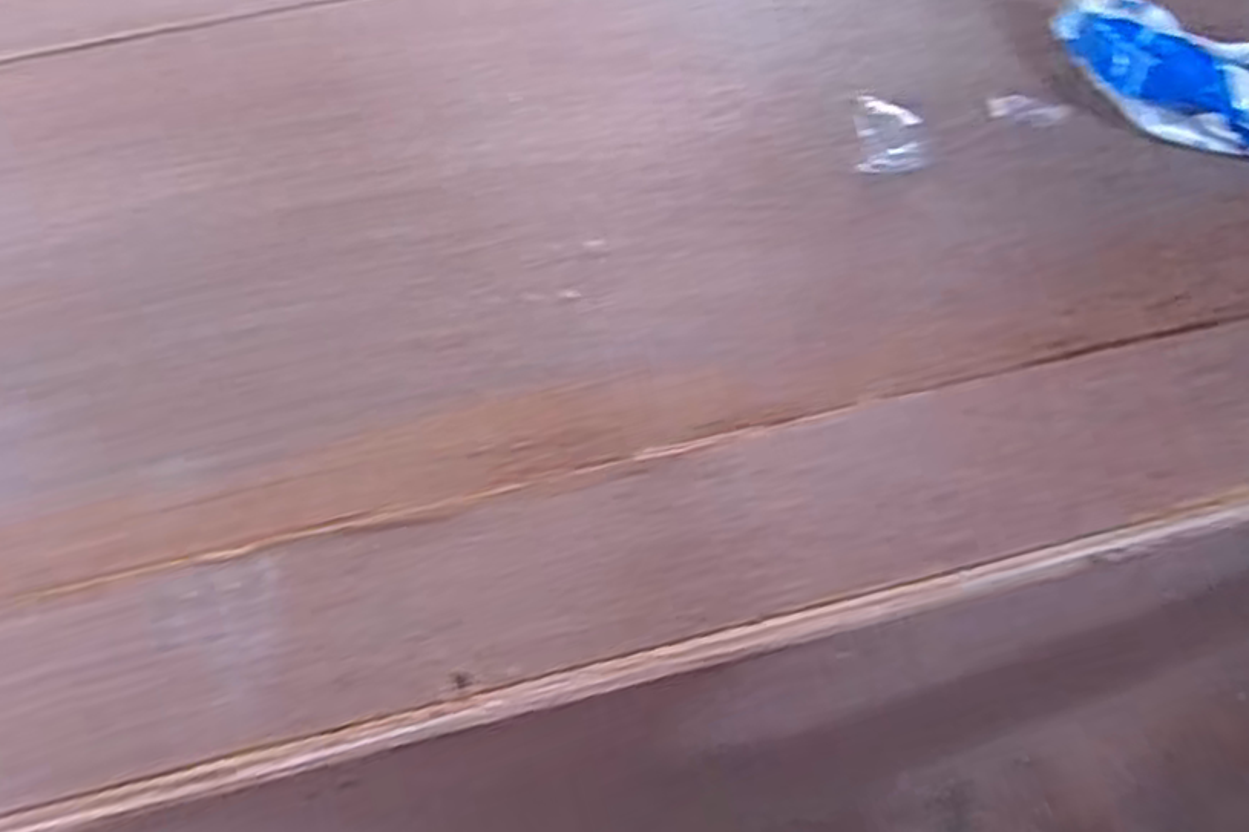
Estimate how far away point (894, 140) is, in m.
0.438
